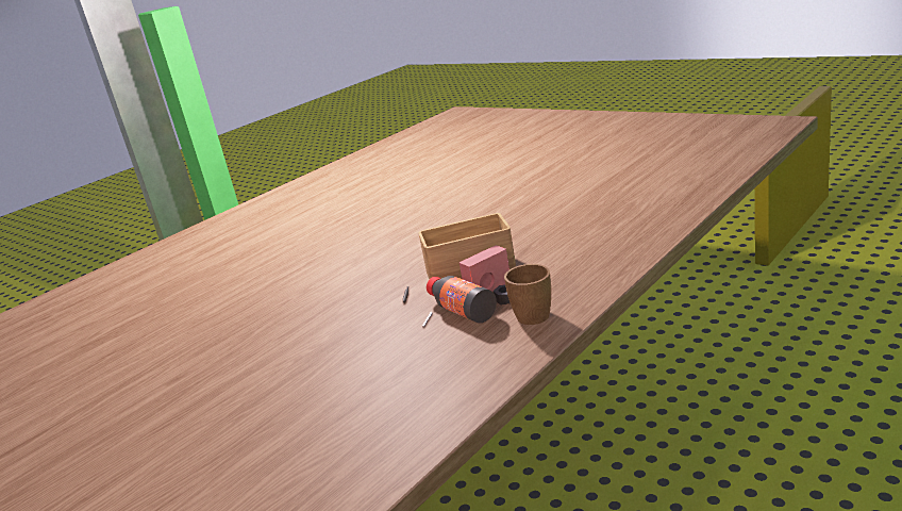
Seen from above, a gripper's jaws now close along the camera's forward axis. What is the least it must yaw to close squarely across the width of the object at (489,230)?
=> 11°
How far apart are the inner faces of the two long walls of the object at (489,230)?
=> 7.2 centimeters
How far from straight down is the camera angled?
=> 66°
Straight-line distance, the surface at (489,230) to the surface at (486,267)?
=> 13.5 centimeters
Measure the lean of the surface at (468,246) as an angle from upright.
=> 0°
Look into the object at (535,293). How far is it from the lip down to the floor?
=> 6.6 centimeters
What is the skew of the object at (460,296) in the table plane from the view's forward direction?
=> 35°
